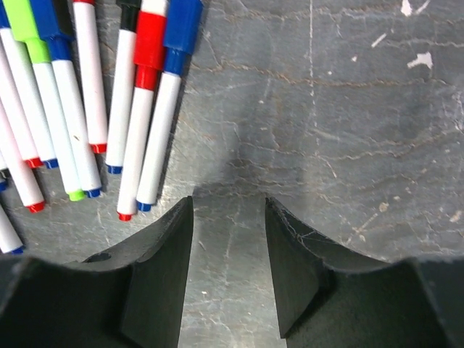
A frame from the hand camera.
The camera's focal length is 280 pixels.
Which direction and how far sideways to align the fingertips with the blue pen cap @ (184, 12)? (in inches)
It's 0.8 inches left.

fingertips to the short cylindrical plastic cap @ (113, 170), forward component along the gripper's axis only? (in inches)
The short cylindrical plastic cap @ (113, 170) is 0.6 inches ahead.

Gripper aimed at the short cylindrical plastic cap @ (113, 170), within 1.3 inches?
no

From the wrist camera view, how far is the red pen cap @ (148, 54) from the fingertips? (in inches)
Distance is 3.3 inches.

